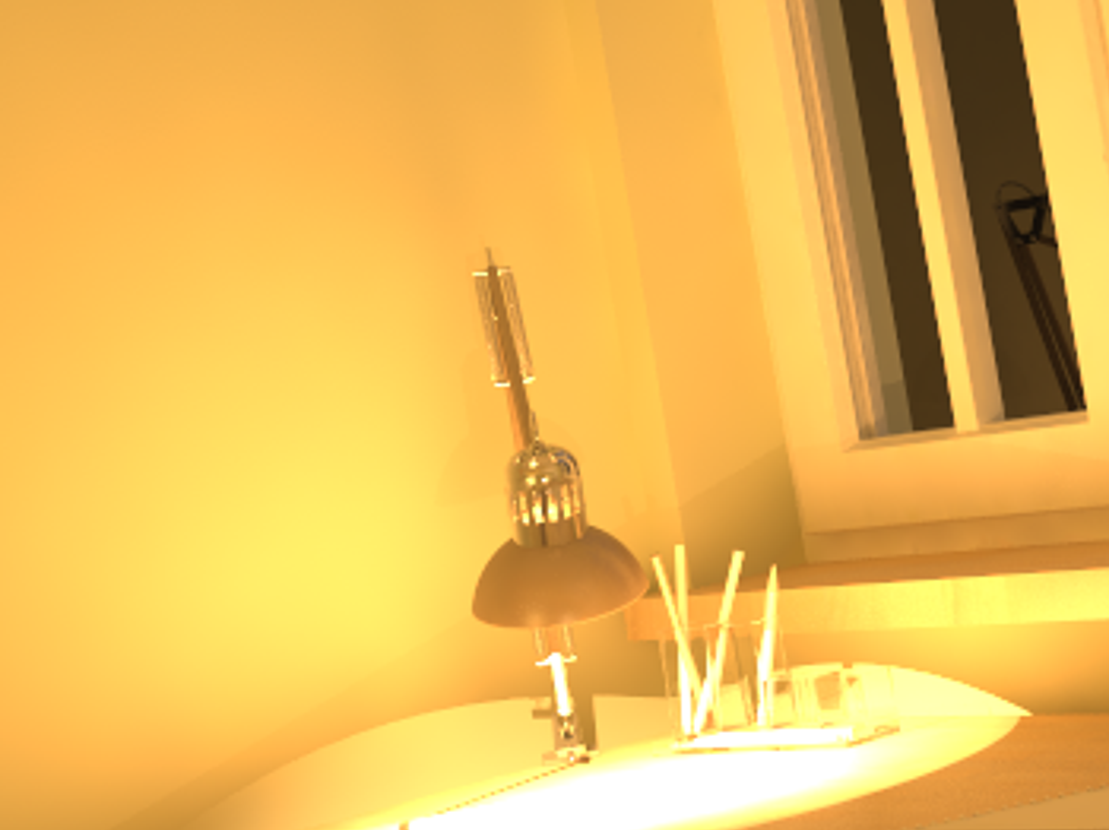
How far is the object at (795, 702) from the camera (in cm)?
243.4
